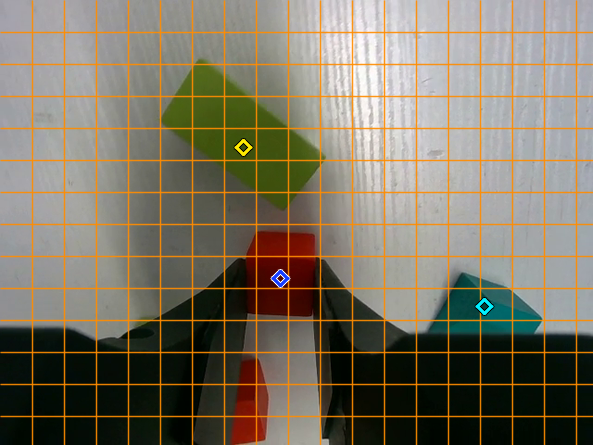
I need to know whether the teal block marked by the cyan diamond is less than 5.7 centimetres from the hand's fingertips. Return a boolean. False
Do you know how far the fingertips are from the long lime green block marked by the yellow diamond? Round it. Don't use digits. Five centimetres.
